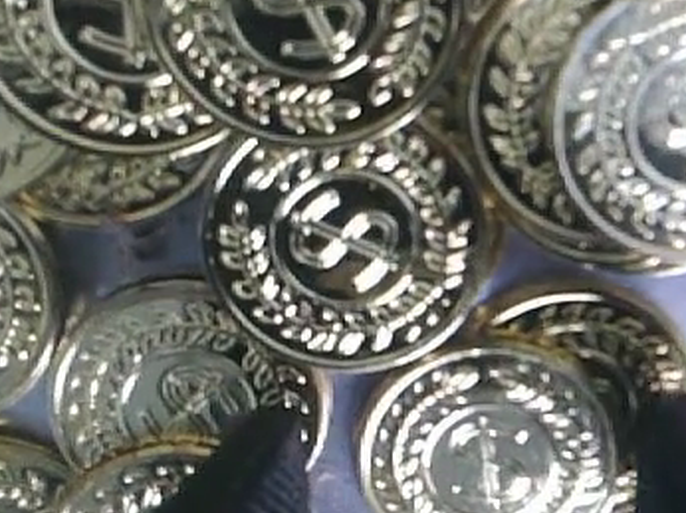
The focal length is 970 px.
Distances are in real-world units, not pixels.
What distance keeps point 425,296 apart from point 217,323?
2.5 cm

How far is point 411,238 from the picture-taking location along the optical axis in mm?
111

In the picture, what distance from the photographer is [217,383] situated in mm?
122

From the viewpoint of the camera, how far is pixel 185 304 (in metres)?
0.12

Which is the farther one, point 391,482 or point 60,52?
point 391,482

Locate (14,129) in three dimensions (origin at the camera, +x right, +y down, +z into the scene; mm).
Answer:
(-35, -14, 108)

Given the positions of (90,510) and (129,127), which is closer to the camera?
(129,127)

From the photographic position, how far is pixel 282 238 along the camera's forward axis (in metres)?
0.11

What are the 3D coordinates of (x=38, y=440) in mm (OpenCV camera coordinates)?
(-37, 22, 126)

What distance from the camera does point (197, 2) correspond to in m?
0.10

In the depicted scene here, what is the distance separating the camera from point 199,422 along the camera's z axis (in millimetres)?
125

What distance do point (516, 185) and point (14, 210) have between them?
56 mm

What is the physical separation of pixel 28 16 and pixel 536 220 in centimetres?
5.7

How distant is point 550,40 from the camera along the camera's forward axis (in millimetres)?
100

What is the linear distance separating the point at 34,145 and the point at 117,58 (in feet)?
0.05

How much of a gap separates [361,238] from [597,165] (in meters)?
0.03

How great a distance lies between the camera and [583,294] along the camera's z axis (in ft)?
0.38

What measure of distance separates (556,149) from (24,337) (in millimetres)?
65

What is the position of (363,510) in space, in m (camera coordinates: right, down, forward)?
(0.003, 0.033, 0.129)

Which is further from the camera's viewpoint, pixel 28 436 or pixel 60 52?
pixel 28 436

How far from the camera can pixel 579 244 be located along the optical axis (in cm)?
11.0
